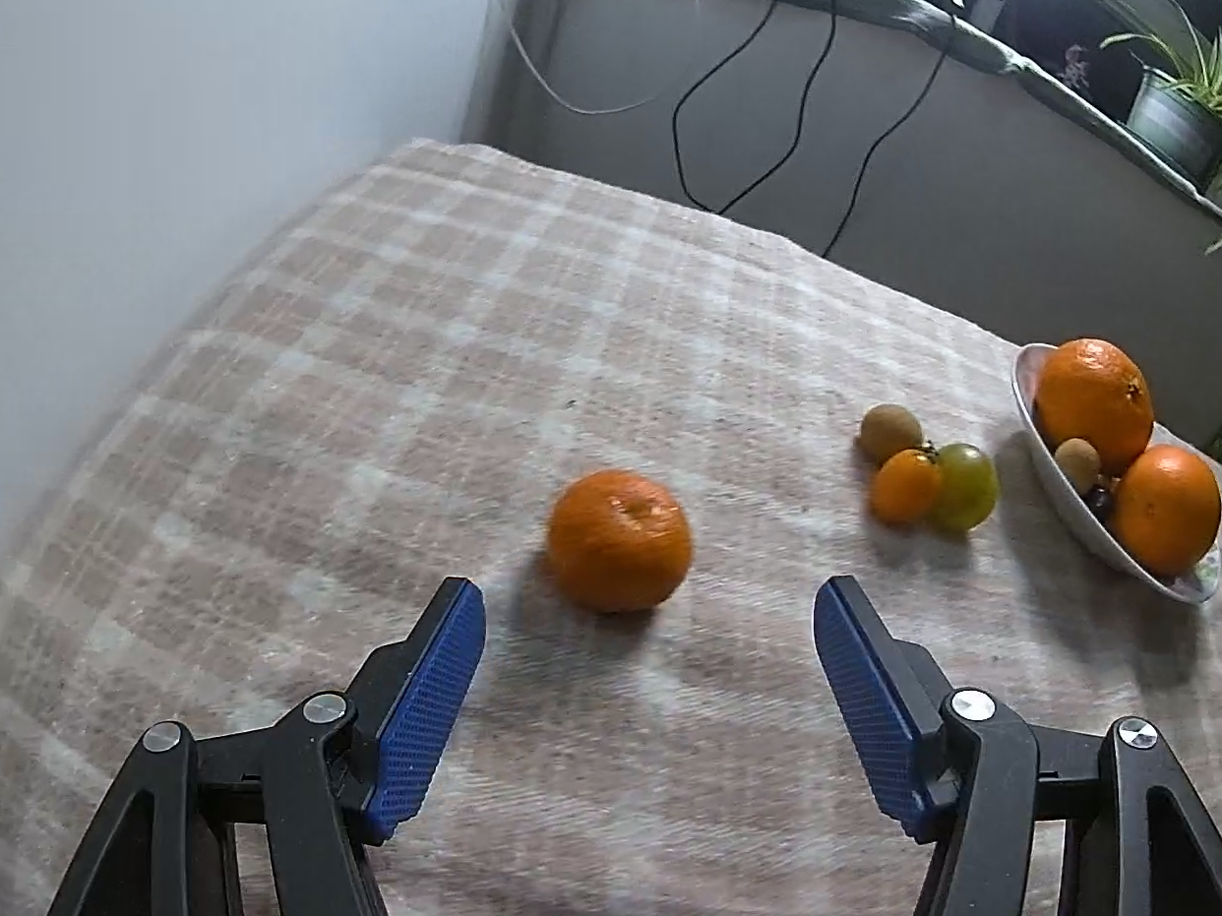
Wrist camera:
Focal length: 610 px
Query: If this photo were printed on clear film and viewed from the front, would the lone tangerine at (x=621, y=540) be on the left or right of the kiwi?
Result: Left.
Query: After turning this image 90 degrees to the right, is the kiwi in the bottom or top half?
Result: Bottom.
